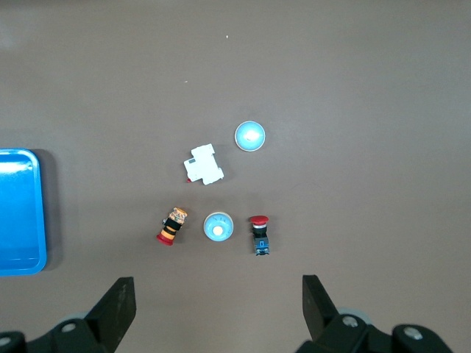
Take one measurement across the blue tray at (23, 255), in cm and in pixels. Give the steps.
True size ≈ 26.0 cm
Opposite edges: (23, 149), (23, 274)
Apparent size = 274 − 149 = 125 px
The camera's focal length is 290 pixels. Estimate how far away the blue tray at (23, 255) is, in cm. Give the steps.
Depth = focal length × true size ÷ apparent size = 290 × 26.0 ÷ 125 = 60.3 cm
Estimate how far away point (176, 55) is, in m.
0.60
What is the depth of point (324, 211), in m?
0.63
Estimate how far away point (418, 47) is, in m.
0.61
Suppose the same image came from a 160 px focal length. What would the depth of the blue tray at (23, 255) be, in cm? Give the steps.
Depth = focal length × true size ÷ apparent size = 160 × 26.0 ÷ 125 = 33.3 cm
